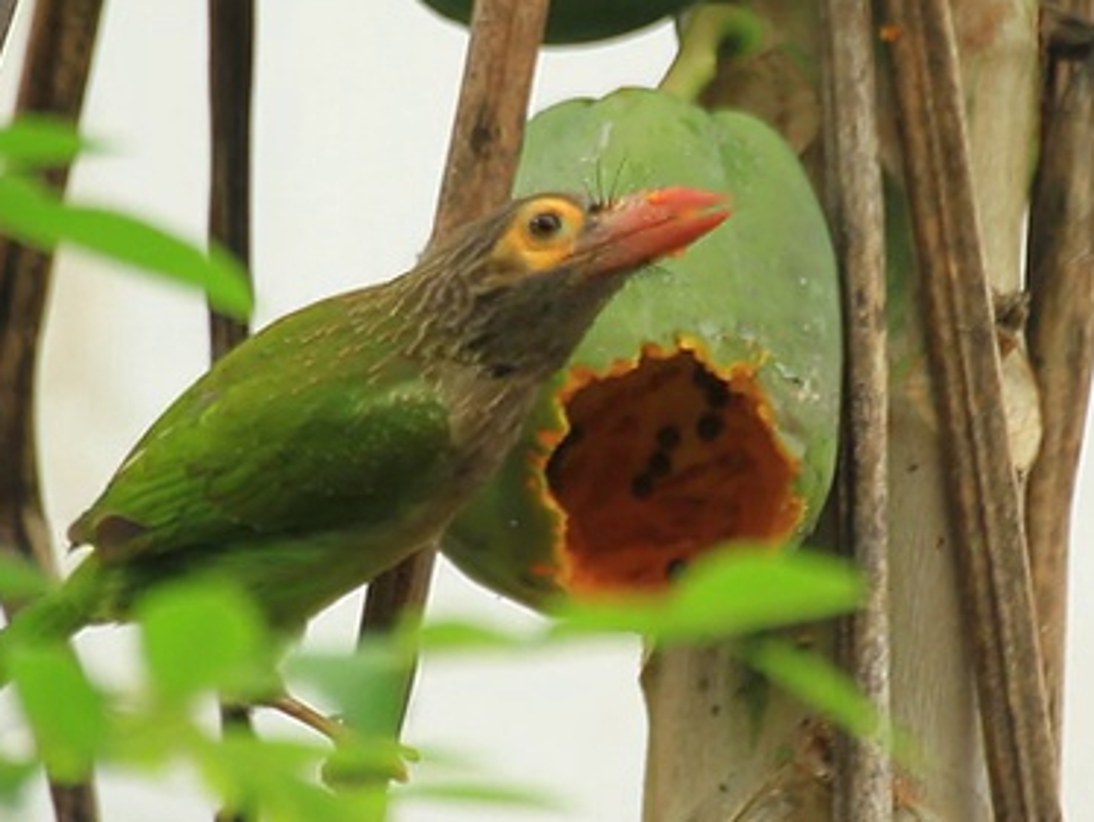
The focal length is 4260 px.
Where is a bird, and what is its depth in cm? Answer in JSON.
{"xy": [349, 422], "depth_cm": 130.8}
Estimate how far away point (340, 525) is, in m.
1.308
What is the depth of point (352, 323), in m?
1.356
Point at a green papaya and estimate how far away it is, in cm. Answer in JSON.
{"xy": [674, 370], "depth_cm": 135.6}
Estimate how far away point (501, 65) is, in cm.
129.1
